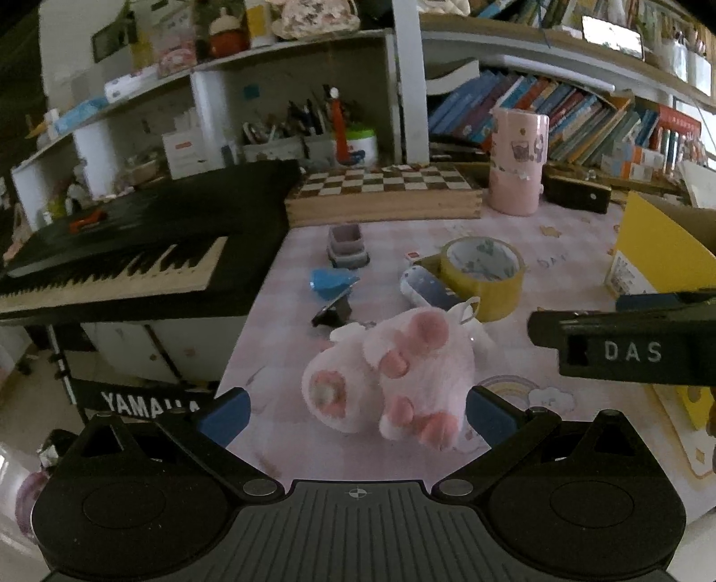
Q: Work out which of point (143, 265) and point (363, 369) is closer to the camera. Tell me briefly.
A: Checking point (143, 265) against point (363, 369), the one with less depth is point (363, 369).
Q: How far away does point (111, 227) sit from the point where this was shot, in centimetres? No need to be exact. Tell me briefly.
A: Looking through the camera, point (111, 227) is about 51 cm away.
Q: Could you estimate how far point (118, 110) is from the camera, in centimetres? No need to be exact. Tell me briefly.
A: The distance from the camera to point (118, 110) is 61 cm.
